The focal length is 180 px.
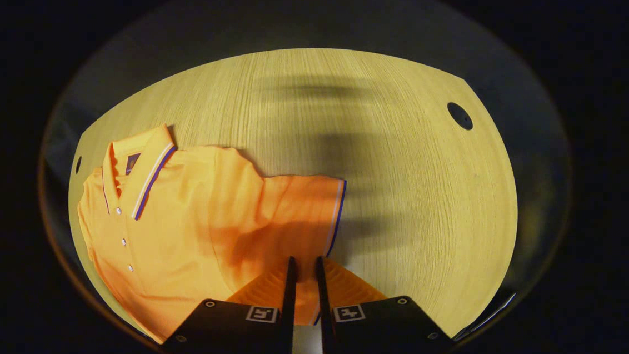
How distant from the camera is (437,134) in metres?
0.168

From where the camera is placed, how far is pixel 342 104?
169mm

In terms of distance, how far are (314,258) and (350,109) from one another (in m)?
0.160

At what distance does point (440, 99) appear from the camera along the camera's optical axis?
0.610 ft

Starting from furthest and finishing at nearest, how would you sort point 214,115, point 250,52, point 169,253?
point 250,52, point 214,115, point 169,253

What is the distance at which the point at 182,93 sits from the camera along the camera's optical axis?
0.168 m

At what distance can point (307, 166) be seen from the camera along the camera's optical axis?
0.149 meters

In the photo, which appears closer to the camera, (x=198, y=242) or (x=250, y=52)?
(x=198, y=242)

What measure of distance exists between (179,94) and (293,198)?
0.753 ft

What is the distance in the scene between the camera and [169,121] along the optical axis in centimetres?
15.6

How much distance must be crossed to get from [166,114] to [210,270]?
0.218 m

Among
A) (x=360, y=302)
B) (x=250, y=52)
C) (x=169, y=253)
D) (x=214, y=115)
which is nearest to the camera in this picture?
(x=360, y=302)

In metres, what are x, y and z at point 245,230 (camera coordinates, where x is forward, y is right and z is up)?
(0.125, -0.053, -0.048)

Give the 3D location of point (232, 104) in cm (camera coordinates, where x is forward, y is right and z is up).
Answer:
(16.4, -8.7, 9.1)

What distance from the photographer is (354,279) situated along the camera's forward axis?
9.3 centimetres

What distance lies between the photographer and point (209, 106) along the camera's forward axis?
162 millimetres

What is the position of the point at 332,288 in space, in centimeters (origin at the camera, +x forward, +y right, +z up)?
(8.4, 1.2, -7.2)

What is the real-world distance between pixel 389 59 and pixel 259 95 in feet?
0.702

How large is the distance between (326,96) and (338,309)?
0.647 ft

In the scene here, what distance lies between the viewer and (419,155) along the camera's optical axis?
158mm

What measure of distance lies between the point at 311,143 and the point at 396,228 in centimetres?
11.3

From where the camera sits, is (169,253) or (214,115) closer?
(169,253)

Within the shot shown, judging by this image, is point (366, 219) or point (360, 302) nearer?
point (360, 302)
